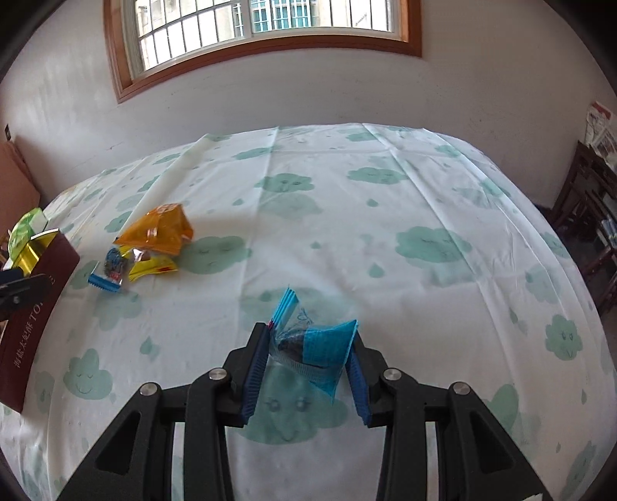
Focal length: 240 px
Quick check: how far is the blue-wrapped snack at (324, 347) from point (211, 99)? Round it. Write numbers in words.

One hundred nineteen centimetres

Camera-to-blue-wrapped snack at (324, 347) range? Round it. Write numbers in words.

Ten centimetres

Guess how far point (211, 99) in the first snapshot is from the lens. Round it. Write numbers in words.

Eighty-four centimetres

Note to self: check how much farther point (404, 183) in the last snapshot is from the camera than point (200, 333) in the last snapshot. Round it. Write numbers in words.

Ten centimetres

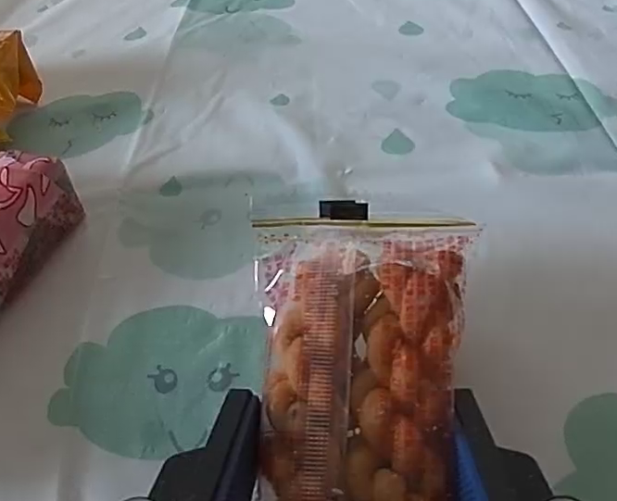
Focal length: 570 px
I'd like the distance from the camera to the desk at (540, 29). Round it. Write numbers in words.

Twenty-four centimetres

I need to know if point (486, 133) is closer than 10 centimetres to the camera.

No

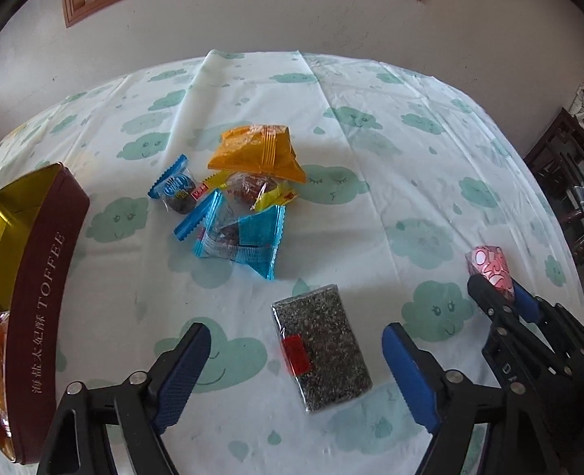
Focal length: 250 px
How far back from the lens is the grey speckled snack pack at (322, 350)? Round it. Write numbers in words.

Eleven centimetres

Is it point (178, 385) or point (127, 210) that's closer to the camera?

Point (178, 385)

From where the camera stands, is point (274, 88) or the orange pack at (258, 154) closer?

The orange pack at (258, 154)

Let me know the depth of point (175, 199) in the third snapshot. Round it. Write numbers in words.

Fifteen centimetres

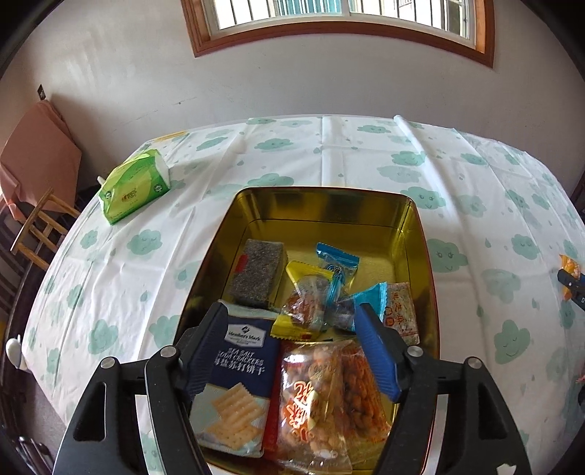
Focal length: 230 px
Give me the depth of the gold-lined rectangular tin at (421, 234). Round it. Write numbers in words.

Sixteen centimetres

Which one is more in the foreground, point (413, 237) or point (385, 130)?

Point (413, 237)

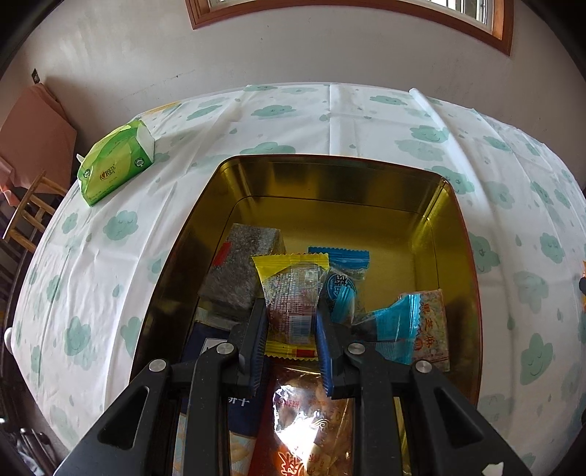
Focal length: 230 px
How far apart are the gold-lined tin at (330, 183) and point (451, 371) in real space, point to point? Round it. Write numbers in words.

Sixteen centimetres

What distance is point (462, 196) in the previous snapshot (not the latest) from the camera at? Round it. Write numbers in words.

Twenty-five centimetres

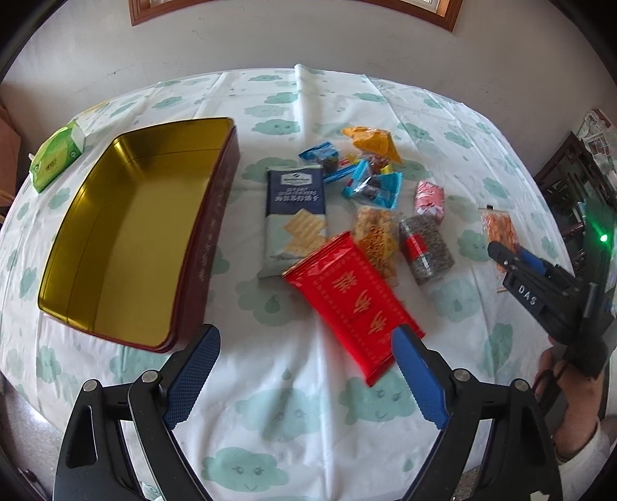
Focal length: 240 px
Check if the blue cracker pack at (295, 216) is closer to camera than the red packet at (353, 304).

No

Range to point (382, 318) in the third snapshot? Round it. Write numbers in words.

Fourteen centimetres

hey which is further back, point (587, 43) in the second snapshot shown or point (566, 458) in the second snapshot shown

Point (587, 43) in the second snapshot shown

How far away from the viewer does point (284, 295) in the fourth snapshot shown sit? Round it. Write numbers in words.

Twenty centimetres

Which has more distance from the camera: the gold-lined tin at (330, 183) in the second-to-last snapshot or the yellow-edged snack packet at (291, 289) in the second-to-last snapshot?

The gold-lined tin

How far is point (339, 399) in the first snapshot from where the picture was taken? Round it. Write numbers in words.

Eleven centimetres

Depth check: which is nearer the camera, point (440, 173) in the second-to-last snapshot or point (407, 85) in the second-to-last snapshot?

Point (440, 173) in the second-to-last snapshot

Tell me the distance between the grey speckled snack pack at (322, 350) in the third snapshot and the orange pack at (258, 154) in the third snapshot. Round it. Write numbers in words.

Thirteen centimetres

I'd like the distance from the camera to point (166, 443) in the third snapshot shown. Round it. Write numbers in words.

Nine centimetres

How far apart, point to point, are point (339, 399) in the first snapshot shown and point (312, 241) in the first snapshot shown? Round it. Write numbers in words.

Twelve centimetres

